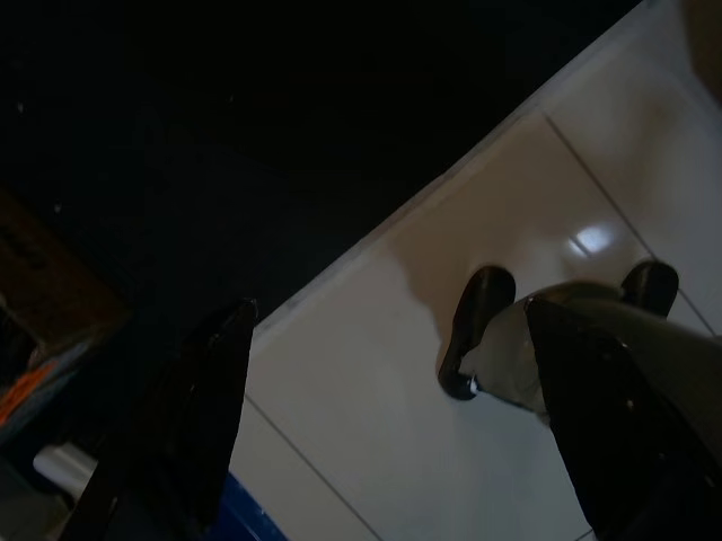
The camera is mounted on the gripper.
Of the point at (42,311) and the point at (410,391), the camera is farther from the point at (410,391).
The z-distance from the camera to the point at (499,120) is 579 mm.
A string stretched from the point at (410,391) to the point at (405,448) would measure 85 mm.
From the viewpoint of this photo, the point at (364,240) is 614 mm away.
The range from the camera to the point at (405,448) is 649 mm.
